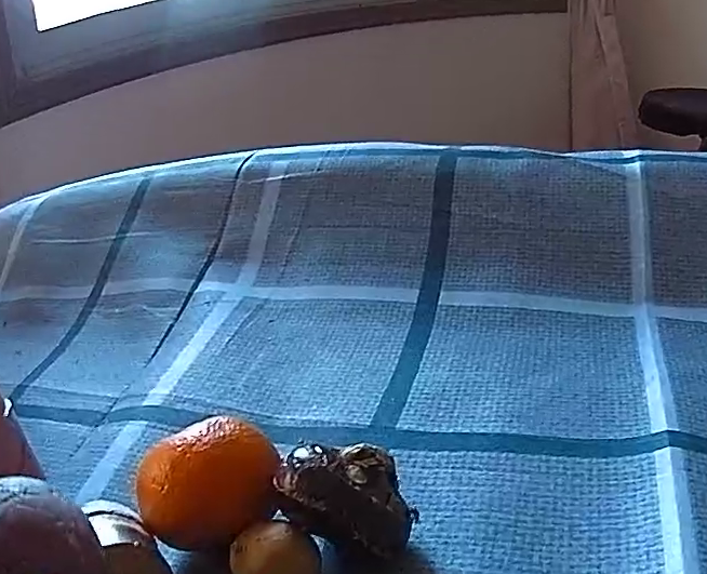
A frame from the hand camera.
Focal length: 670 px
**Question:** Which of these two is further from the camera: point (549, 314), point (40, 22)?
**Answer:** Point (40, 22)

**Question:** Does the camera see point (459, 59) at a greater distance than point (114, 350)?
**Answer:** Yes

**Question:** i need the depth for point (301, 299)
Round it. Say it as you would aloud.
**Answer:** Thirty-four centimetres

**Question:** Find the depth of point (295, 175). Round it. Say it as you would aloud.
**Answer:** Forty centimetres

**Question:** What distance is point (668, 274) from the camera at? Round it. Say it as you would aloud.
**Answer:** Thirty centimetres

